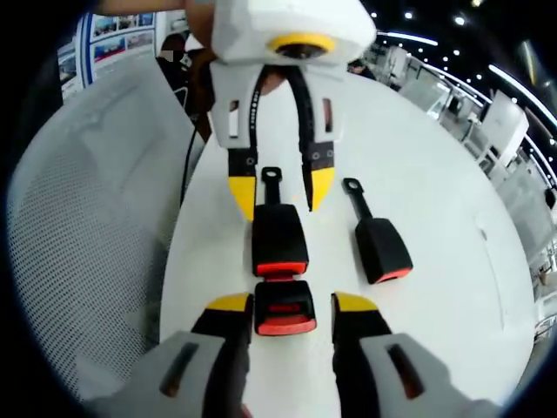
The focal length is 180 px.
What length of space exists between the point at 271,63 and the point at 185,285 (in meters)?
0.196

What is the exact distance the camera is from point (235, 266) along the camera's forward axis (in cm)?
16.9

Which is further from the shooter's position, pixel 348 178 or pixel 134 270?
pixel 348 178

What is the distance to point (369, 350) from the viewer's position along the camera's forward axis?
1.90 inches

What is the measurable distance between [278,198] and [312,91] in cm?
13.2

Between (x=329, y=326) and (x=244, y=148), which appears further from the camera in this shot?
(x=329, y=326)

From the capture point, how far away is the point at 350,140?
0.337 metres

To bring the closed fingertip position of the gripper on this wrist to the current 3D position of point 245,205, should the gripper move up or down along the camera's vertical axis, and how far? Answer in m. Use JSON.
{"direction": "up", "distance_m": 0.068}

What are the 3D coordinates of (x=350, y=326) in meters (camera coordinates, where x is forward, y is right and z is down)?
(0.068, 0.030, 0.051)

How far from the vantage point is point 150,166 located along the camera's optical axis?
0.182 m

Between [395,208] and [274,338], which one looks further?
[395,208]

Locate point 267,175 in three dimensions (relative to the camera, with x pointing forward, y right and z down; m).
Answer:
(0.241, -0.022, -0.050)

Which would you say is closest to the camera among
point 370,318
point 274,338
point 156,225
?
point 370,318

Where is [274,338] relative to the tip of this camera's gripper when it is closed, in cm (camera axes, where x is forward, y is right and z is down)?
(0.7, -1.2, 4.7)

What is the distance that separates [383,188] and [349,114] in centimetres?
29.3

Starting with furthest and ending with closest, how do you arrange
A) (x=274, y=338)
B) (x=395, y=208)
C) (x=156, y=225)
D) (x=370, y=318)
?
(x=395, y=208) > (x=156, y=225) > (x=274, y=338) > (x=370, y=318)

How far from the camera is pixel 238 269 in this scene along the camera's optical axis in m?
0.168

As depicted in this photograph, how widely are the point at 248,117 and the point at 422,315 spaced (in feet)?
0.870

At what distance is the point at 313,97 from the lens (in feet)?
0.353

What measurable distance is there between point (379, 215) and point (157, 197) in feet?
0.962

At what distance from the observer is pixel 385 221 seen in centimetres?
19.1

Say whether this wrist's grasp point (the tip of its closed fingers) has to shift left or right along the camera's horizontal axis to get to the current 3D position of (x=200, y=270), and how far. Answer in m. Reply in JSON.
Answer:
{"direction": "left", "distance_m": 0.086}

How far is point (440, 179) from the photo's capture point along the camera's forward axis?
0.318 m

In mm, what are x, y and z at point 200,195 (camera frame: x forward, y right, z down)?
(215, -106, -22)

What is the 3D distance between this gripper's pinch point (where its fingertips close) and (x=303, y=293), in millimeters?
16

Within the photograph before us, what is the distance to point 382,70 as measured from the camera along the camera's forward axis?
3250 mm

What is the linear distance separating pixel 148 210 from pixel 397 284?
0.998 ft
